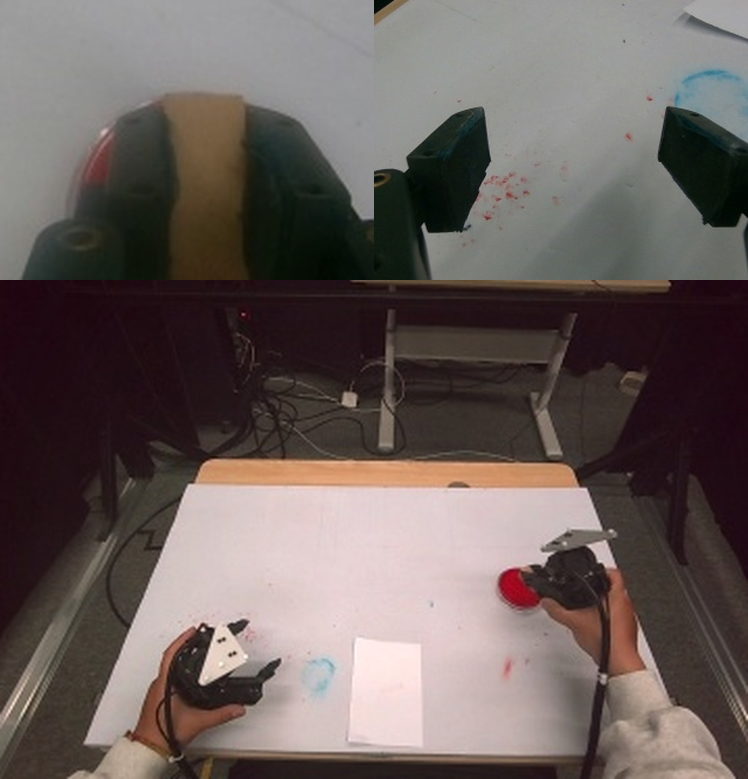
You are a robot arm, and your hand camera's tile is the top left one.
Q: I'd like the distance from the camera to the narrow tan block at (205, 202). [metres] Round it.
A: 0.09 metres, roughly.
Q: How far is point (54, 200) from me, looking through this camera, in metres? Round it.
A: Close to 0.17 metres.
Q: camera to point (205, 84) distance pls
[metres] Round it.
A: 0.19 metres, roughly.
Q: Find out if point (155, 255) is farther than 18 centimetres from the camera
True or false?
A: false
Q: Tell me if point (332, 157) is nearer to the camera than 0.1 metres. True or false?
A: false
